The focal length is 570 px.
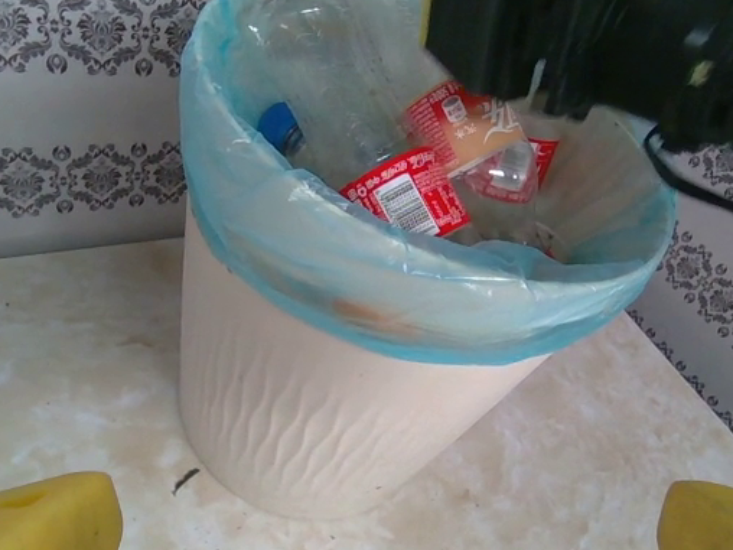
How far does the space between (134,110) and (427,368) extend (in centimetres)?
35.5

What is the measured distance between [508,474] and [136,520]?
315 millimetres

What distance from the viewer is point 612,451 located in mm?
570

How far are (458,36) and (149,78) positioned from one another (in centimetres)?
30.7

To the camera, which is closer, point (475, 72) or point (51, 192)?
point (475, 72)

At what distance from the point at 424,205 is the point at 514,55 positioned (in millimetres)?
81

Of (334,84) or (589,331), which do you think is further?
(334,84)

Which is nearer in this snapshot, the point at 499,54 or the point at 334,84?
the point at 499,54

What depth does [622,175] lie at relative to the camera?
340 mm

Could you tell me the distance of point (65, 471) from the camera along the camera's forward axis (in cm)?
39.5

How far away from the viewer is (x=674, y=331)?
30.15 inches

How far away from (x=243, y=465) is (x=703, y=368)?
645 millimetres

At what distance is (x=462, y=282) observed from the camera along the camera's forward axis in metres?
0.206

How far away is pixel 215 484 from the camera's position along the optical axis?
422mm

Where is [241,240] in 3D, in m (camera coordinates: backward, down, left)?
(-0.225, -0.013, 0.049)

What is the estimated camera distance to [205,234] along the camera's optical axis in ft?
0.820

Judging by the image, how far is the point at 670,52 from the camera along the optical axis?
0.668ft

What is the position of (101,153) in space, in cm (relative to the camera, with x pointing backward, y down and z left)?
(-48.4, -10.1, 22.1)

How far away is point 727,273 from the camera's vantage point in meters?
0.698

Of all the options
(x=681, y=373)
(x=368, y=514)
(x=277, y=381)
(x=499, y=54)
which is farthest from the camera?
(x=681, y=373)

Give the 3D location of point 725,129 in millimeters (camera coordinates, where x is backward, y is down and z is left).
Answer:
(-201, -53, -130)

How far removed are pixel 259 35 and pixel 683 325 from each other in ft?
2.222

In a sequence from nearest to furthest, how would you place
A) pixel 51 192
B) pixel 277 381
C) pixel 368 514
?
pixel 277 381
pixel 368 514
pixel 51 192
